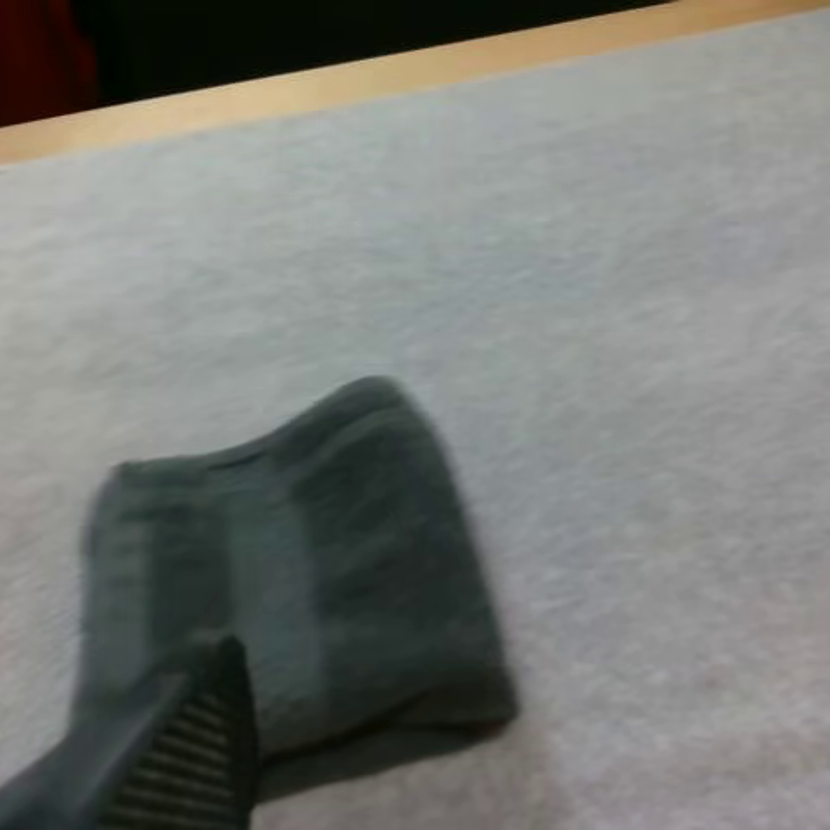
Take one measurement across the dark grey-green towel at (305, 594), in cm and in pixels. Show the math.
Actual size ~ 13.2 cm
Edges: (81, 661), (473, 545)
Size in the image = sqrt((473 - 81)**2 + (661 - 545)**2) = 409 px
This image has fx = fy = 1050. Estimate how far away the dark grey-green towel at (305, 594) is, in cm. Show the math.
Distance = focal length * actual size / size in the image = 1050 * 13.2 / 409 = 33.9 cm
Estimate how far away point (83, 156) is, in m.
0.620
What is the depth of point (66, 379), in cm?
47.8
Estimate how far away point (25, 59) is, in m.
1.121
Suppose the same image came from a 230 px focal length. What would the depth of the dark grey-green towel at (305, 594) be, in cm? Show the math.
Distance = focal length * actual size / size in the image = 230 * 13.2 / 409 = 7.4 cm
